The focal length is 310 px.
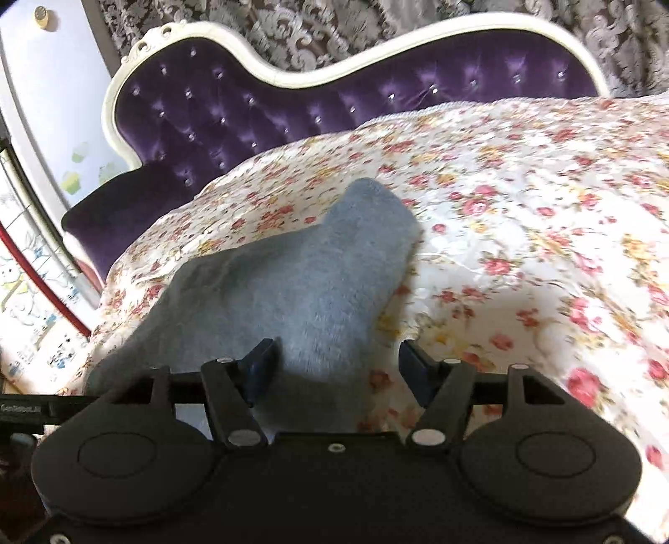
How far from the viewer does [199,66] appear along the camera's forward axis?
65.6cm

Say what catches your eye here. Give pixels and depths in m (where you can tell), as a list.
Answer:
- white wall (37,105)
- purple tufted headboard (293,109): 0.703 m
- bedspread (522,209): 0.235 m

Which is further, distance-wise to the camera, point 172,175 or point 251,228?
point 172,175

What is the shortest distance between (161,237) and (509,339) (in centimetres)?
61.9

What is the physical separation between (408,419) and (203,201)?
0.646 m

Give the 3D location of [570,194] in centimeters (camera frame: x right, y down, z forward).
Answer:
(21.3, -7.4, 22.2)

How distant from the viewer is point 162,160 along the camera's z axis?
0.744m

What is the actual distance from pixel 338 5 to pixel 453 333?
75.5cm

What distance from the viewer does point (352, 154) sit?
0.499 meters

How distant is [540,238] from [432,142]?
274 mm

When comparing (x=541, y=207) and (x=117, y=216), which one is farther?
(x=117, y=216)

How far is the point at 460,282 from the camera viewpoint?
0.667 feet

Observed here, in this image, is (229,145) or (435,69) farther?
(229,145)

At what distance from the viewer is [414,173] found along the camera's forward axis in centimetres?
35.5

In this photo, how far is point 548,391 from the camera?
0.217 feet

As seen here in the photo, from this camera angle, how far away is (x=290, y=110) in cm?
70.5

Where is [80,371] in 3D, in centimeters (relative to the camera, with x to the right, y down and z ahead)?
(-29.5, 11.0, 25.3)

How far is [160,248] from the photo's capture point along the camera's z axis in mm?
507
